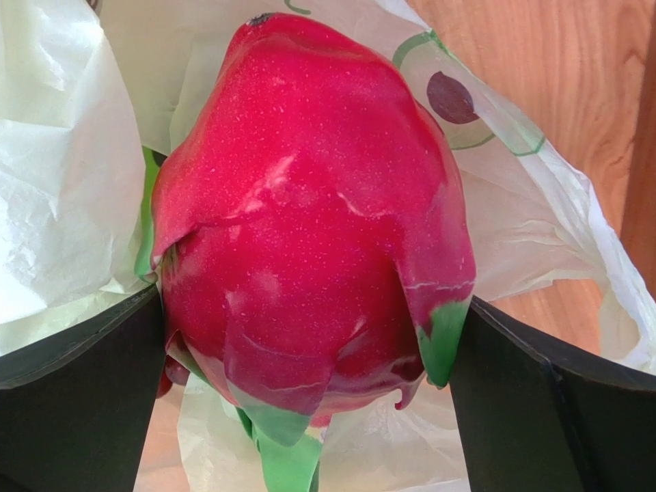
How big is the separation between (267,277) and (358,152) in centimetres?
3.5

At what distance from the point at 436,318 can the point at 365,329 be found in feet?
0.06

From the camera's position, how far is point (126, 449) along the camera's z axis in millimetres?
109

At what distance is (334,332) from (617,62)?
21.4cm

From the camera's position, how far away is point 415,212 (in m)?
0.10

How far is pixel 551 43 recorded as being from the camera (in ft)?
0.72

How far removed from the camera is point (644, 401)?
0.192 ft

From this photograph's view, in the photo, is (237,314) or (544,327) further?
(544,327)

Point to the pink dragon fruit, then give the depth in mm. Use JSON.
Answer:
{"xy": [312, 225], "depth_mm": 98}

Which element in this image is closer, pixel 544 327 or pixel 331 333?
pixel 331 333

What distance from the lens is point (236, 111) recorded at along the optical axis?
0.324ft

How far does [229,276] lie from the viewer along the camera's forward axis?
102mm

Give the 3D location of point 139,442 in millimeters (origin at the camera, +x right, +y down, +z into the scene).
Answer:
(-52, 54, 117)

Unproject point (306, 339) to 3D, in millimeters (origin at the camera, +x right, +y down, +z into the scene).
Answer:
(-5, 22, 104)

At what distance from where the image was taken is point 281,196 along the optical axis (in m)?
0.10

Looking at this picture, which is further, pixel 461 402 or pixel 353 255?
pixel 461 402

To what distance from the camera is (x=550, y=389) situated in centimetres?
8.0

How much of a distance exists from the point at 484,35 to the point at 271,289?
0.19m
